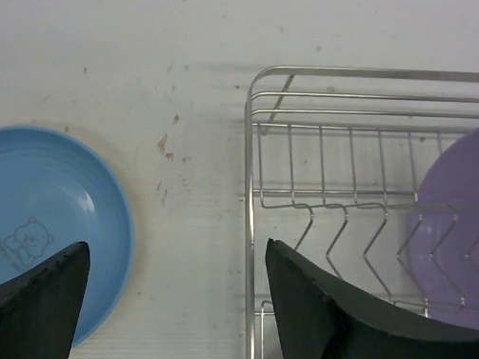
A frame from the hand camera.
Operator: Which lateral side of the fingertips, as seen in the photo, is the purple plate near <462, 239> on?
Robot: Right
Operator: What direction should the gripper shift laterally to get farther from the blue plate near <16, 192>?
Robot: Right
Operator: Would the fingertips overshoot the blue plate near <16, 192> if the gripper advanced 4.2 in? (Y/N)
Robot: N
